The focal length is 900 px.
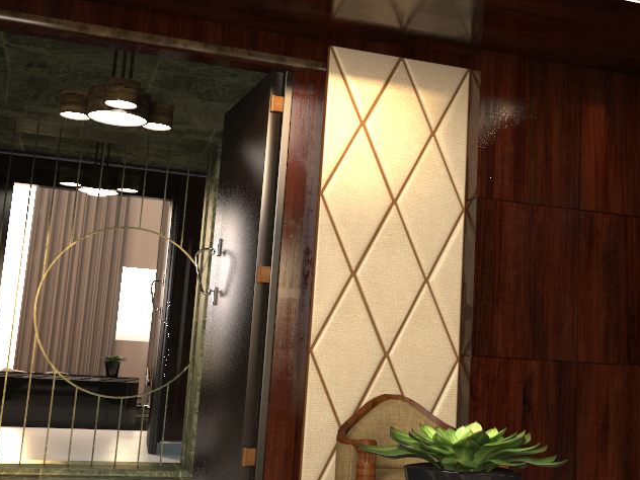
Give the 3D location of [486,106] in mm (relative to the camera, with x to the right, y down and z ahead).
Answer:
(664, -530, 3528)

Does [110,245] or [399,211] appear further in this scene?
[110,245]

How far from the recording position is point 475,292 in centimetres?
342

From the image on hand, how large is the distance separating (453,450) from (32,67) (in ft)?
12.9

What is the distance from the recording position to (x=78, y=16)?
3.35 meters

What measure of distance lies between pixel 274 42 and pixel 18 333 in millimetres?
2319

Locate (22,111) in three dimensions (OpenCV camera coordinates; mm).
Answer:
(-1567, -679, 4804)

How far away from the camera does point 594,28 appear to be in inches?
128

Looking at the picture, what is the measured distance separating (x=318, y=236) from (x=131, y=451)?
220 cm

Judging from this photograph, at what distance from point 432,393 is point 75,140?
2.68 metres

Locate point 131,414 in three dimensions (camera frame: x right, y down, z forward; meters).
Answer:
(-1.02, 0.94, 4.99)

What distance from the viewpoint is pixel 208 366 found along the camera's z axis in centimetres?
403

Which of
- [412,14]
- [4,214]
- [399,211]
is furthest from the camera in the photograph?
[4,214]

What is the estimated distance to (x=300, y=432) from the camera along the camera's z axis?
3.33 metres

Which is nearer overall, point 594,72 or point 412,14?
point 412,14

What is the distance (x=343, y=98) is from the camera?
347 cm

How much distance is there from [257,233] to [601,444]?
1570 mm

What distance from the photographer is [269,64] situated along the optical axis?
3.54m

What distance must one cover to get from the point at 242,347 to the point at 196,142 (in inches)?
74.5

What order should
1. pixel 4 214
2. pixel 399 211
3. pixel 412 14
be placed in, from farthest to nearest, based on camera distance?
pixel 4 214
pixel 399 211
pixel 412 14

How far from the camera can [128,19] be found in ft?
11.2

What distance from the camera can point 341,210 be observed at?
3.41 metres
